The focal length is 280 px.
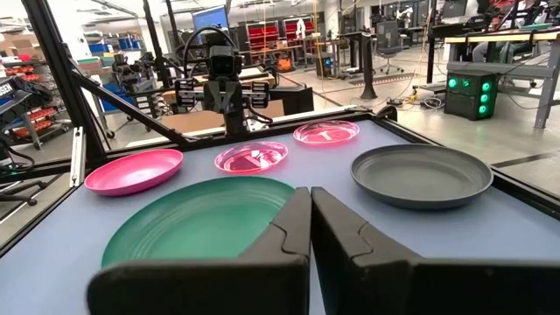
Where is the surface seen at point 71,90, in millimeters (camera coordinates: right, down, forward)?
(-495, -159, 664)

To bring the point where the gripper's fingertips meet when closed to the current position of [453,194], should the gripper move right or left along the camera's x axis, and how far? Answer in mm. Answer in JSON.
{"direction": "right", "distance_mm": 241}

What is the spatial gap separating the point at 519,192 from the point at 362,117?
45.3cm

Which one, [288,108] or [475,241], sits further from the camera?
[288,108]

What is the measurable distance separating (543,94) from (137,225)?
336.5cm

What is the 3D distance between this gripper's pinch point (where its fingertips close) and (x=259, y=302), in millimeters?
75

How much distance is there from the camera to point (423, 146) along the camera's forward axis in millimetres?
513

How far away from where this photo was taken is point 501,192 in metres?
0.395

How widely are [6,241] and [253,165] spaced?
16.51 inches

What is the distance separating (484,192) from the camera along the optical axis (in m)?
0.363

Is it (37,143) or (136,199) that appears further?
(37,143)

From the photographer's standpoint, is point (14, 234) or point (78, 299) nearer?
point (78, 299)

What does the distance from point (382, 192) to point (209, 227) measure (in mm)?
247

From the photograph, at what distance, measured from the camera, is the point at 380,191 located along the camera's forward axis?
44.1 centimetres

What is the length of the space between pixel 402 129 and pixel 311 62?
14.272 ft

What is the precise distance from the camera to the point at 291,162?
0.590 meters

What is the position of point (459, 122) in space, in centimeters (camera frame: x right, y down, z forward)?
(186.7, -36.0, 290.3)

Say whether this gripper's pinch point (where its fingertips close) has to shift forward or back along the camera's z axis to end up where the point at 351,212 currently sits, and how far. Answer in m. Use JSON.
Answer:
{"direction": "back", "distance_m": 0.027}

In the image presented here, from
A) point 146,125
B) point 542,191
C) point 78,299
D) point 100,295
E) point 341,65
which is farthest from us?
point 341,65

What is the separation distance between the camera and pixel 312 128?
748 millimetres

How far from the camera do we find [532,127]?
256.3 cm

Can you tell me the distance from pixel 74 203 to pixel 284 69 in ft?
14.425

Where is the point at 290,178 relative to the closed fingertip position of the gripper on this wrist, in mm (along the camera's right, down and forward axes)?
(9, 19, 414)

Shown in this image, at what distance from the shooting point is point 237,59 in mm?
563

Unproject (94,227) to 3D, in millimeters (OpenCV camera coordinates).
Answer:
(-301, 113, 456)

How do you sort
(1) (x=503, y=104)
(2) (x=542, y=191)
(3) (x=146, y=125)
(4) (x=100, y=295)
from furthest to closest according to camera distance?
(1) (x=503, y=104) → (3) (x=146, y=125) → (2) (x=542, y=191) → (4) (x=100, y=295)

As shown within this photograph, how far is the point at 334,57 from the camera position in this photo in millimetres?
4584
